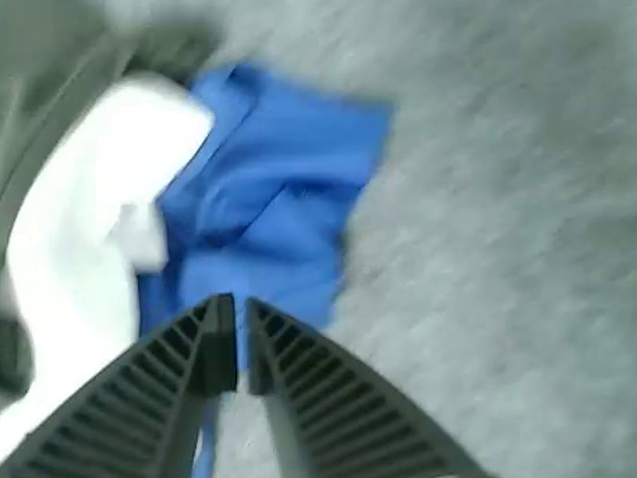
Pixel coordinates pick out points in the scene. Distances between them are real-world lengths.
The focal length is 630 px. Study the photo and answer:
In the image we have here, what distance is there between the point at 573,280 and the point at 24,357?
22.2 centimetres

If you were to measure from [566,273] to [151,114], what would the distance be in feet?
0.611

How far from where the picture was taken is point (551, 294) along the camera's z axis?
272 mm

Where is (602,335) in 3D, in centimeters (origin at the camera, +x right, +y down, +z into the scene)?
(11.6, 3.9, 27.1)

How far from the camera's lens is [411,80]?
0.275 m

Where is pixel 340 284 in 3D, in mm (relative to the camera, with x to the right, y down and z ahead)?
(10, 20, 283)

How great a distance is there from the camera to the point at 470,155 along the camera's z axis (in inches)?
10.75

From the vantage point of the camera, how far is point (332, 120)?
269mm

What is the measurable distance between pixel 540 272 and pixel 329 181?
9.5cm

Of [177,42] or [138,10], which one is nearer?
[177,42]

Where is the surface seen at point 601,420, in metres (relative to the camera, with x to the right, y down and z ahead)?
(0.116, 0.074, 0.273)

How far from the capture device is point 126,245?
0.836 feet

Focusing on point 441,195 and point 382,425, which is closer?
point 382,425

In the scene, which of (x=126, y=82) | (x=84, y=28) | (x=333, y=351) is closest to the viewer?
(x=333, y=351)

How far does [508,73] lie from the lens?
0.884 feet

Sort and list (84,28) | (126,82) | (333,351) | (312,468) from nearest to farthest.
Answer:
(312,468)
(333,351)
(126,82)
(84,28)

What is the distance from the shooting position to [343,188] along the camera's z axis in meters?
0.270

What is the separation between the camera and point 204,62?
283mm

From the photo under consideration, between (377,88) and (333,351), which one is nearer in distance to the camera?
(333,351)

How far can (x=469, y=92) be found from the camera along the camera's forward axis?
0.272 m

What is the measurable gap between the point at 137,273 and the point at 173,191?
39 millimetres

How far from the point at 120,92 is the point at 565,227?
0.633ft

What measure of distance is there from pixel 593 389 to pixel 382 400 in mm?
206
